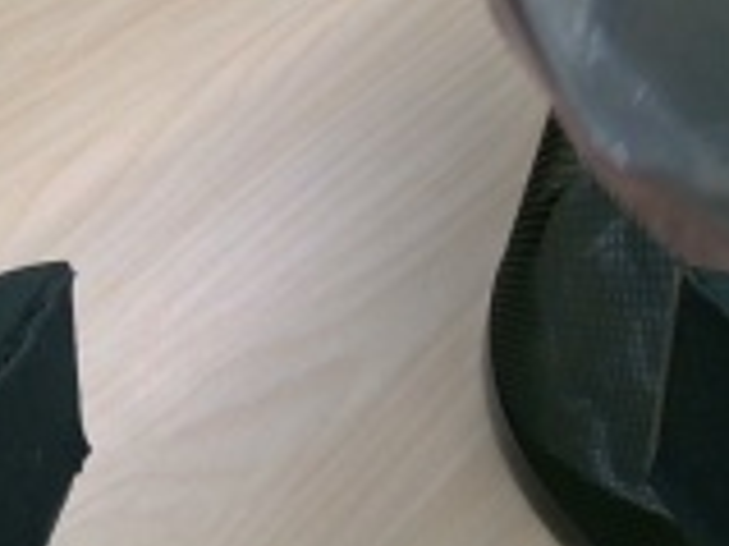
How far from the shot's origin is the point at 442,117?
0.408 metres

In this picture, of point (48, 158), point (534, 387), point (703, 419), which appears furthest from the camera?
point (48, 158)

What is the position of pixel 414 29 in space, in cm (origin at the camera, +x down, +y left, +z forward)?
(-10.4, -2.1, 43.3)

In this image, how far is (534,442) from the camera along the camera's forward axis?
31.4 centimetres

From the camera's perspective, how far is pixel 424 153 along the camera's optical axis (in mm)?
396

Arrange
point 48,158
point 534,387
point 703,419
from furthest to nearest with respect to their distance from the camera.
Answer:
point 48,158
point 534,387
point 703,419

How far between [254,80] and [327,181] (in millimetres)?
58

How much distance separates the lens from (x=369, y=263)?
365 millimetres

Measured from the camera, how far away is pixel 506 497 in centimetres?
32.4

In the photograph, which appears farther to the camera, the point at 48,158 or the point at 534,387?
the point at 48,158

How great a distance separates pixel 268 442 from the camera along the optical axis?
0.323m

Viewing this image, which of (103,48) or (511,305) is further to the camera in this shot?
(103,48)

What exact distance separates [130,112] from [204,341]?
10.8 cm

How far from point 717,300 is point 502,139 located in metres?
0.313

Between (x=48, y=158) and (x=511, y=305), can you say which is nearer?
(x=511, y=305)

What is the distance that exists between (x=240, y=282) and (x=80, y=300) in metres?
0.057

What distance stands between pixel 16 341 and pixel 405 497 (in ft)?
0.806

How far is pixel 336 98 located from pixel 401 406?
0.137 metres

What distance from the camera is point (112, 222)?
362mm

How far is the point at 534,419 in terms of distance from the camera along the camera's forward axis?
1.029 feet

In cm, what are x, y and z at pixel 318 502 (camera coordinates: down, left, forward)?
(7.3, 1.5, 31.5)

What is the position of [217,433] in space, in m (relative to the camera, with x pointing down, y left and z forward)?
(0.053, 0.048, 0.322)

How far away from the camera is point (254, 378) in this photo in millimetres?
335
